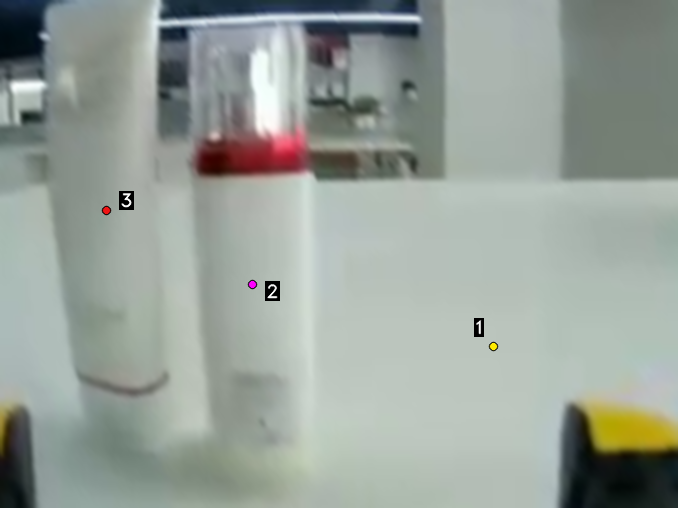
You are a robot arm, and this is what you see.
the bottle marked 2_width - 3.8 centimeters
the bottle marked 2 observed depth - 16.3 centimeters
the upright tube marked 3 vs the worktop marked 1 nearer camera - The upright tube
